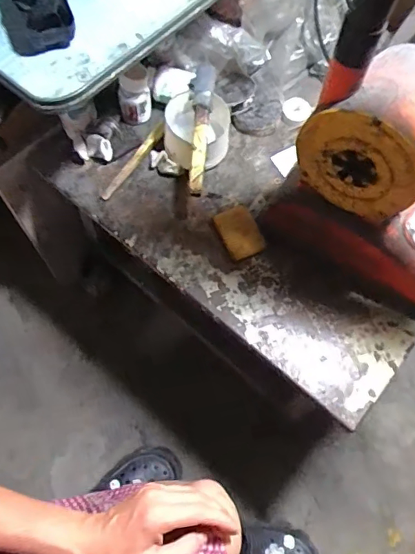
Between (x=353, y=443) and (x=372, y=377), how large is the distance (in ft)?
1.288

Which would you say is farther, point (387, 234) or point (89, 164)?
point (89, 164)

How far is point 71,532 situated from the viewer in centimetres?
42.0

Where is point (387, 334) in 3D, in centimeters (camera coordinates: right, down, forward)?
(21.9, 7.0, 57.9)

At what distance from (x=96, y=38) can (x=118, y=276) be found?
0.436 metres

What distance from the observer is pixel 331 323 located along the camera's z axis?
585 mm

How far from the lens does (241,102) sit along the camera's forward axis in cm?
68.6

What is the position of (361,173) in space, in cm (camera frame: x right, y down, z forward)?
(15.5, -10.4, 47.7)

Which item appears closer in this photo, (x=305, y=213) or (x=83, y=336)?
(x=305, y=213)

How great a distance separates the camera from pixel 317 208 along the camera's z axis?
1.786ft

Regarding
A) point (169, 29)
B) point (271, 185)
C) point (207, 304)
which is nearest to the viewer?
point (169, 29)

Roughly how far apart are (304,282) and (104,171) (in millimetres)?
313

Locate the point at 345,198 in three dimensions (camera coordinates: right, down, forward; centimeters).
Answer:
(15.1, -8.6, 51.9)

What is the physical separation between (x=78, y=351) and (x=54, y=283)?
0.143 metres

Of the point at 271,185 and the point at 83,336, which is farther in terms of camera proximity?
the point at 83,336

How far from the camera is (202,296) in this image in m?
0.596

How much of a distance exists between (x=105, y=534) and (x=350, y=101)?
0.443 meters

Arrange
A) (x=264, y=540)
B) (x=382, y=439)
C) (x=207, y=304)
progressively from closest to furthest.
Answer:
(x=207, y=304) < (x=264, y=540) < (x=382, y=439)

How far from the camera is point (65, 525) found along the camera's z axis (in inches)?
16.68

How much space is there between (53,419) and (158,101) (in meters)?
0.596

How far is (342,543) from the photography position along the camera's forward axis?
840 mm

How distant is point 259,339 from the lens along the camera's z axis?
57.5cm

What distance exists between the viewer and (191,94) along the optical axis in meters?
0.630
